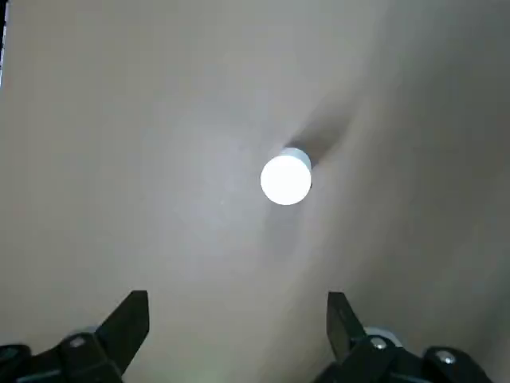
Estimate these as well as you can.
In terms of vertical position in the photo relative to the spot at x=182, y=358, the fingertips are further up.
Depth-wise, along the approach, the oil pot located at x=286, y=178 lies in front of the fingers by 22 cm.
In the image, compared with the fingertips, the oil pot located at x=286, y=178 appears higher.
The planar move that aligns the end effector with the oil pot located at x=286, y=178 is 4 cm right and 4 cm up.
